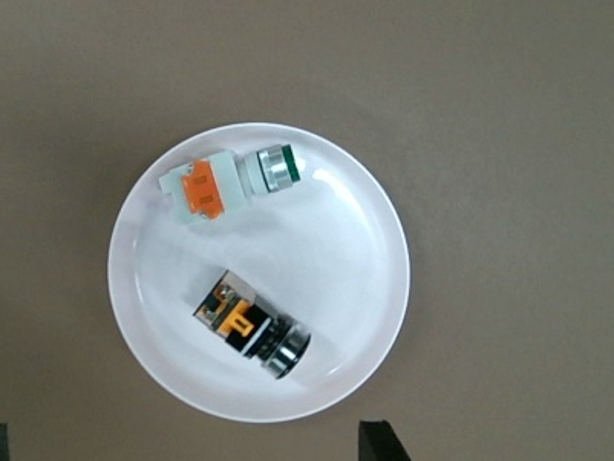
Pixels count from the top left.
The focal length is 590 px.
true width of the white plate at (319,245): 184 millimetres
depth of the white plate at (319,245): 367 millimetres
